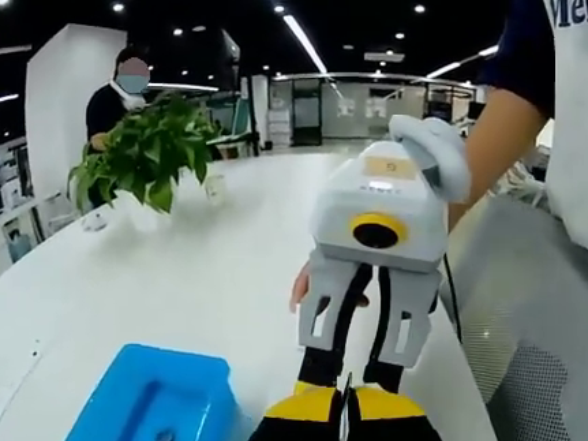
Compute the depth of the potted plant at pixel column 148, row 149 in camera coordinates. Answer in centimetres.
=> 53.7
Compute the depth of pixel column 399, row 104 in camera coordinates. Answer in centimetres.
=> 539.3
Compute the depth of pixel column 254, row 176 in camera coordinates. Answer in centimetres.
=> 122.0
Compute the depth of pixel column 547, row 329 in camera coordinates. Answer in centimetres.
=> 19.0
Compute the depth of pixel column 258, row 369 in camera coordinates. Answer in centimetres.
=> 26.7
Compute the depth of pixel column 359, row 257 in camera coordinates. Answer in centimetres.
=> 16.1
